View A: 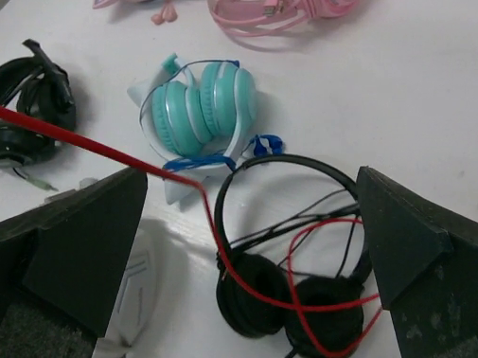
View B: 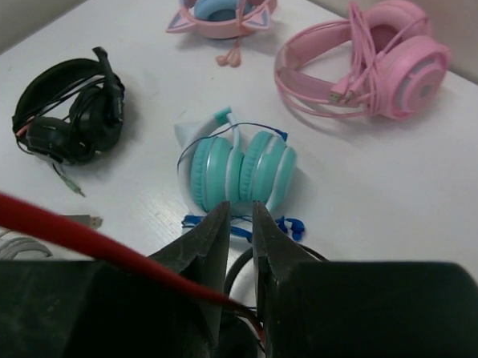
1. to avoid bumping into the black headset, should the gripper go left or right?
right
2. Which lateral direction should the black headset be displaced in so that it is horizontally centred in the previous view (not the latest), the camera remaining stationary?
right
